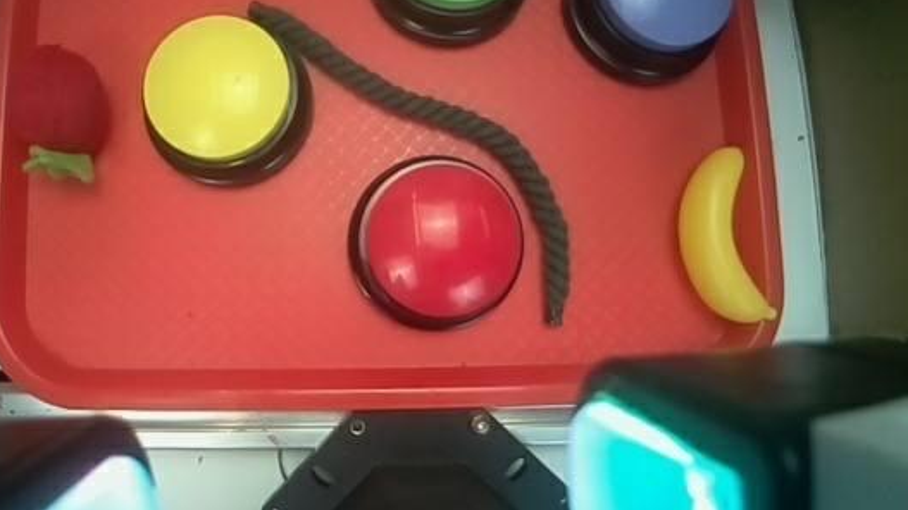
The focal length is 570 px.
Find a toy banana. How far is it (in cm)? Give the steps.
Location: (724, 240)
Endpoints: (703, 161), (738, 322)
Apparent size = √((738 - 703)² + (322 - 161)²) = 165 px
Physical size ≈ 8.1 cm
Distance from the camera = focal length × physical size / apparent size = 570 × 8.1 / 165 = 28.0 cm
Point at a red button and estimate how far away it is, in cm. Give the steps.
Location: (436, 240)
Endpoints: (362, 287), (510, 198)
Apparent size = √((510 - 362)² + (287 - 198)²) = 173 px
Physical size ≈ 7.9 cm
Distance from the camera = focal length × physical size / apparent size = 570 × 7.9 / 173 = 26.0 cm
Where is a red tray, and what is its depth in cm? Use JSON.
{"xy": [193, 324], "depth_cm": 28.0}
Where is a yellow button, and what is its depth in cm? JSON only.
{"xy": [221, 90], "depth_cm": 25.5}
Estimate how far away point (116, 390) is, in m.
0.27
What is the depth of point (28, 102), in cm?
25.6
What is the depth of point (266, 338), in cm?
28.0
